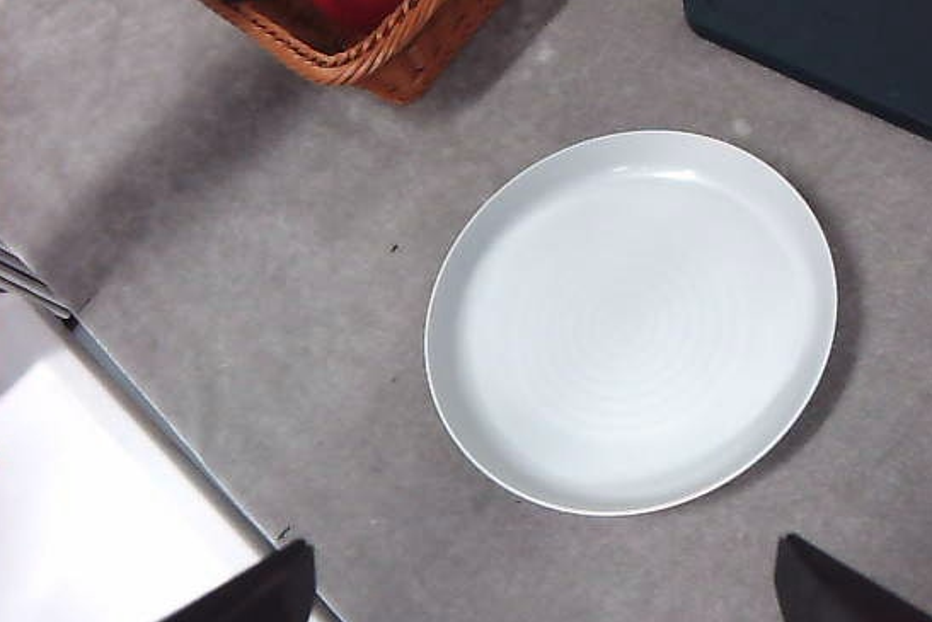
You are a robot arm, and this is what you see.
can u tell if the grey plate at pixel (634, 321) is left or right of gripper right
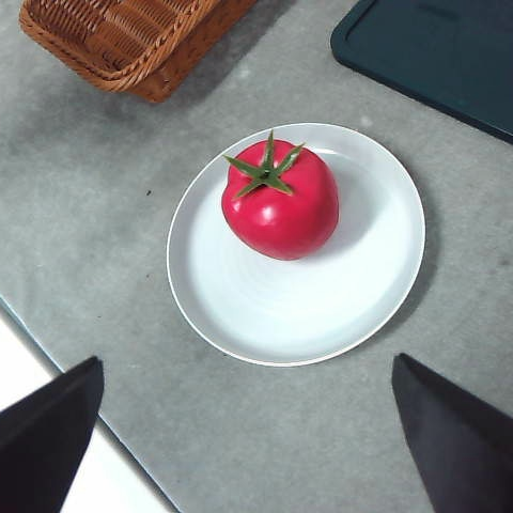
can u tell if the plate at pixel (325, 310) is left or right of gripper right
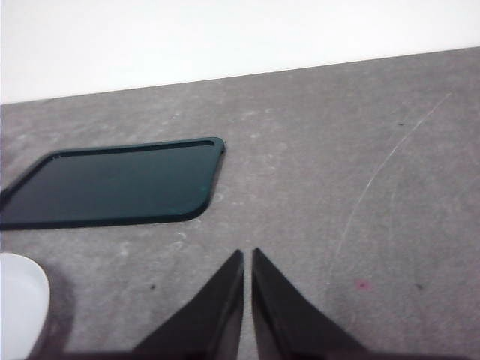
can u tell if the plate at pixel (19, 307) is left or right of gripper left
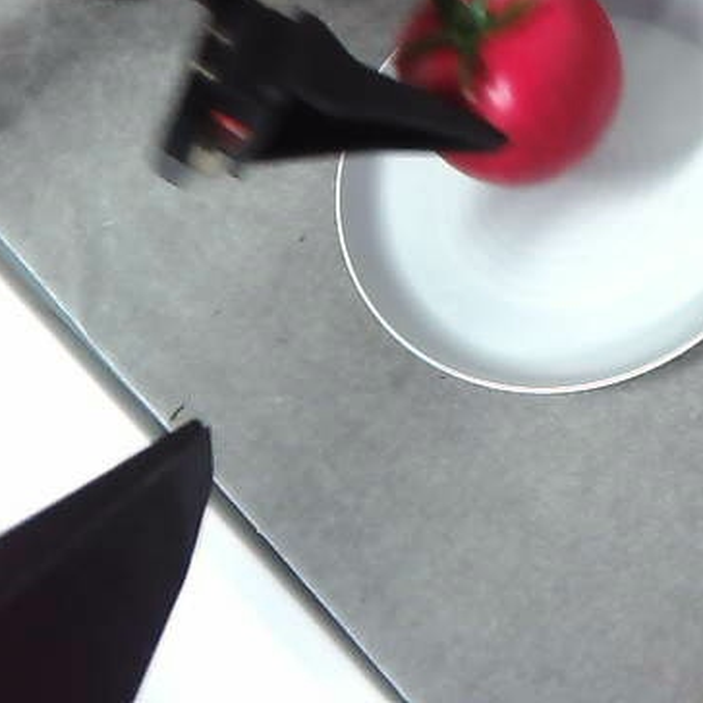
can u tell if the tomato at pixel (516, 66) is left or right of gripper right
